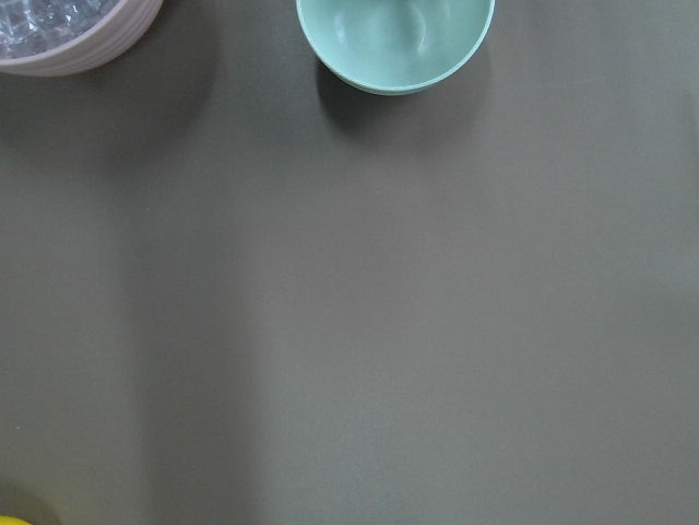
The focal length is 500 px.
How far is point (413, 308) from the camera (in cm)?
39.6
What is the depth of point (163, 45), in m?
0.399
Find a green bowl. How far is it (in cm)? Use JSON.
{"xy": [387, 46], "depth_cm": 39.2}
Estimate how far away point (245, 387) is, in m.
0.396
